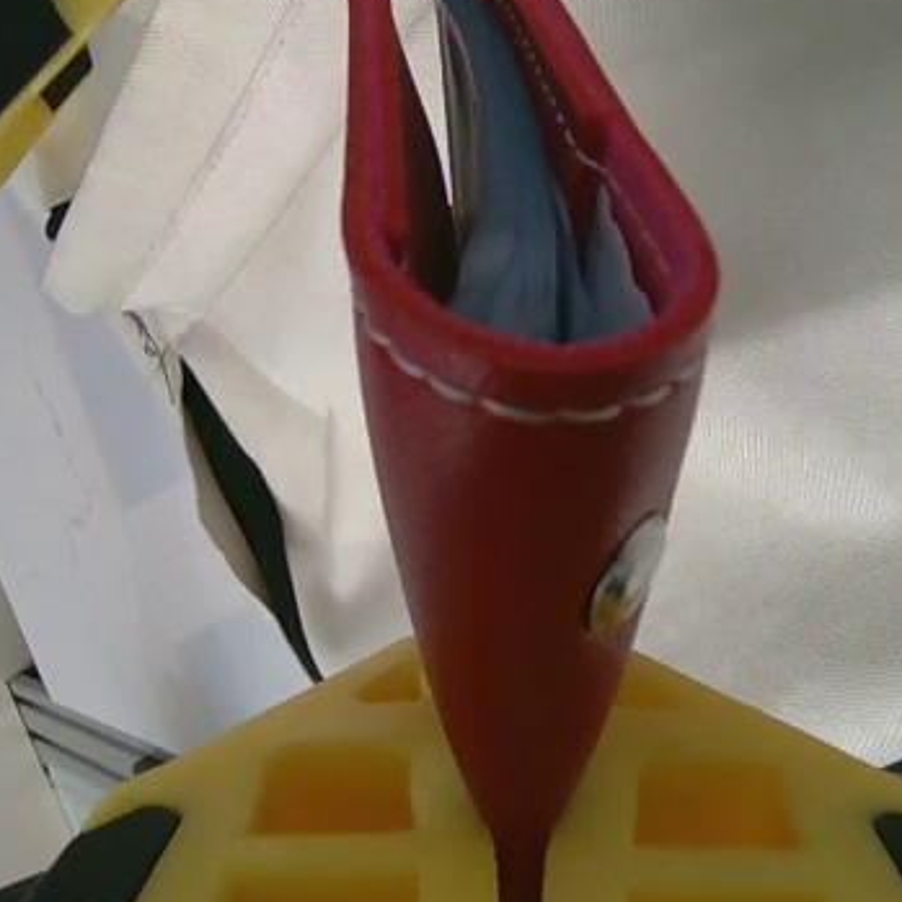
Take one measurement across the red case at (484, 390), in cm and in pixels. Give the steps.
Actual size ≈ 1.8 cm
Endpoints: (364, 405), (700, 364)
Size in pixels = √((700 − 364)² + (405 − 364)²) = 338 px
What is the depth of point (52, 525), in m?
0.566
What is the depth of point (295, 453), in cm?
28.2
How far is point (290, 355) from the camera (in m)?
0.255
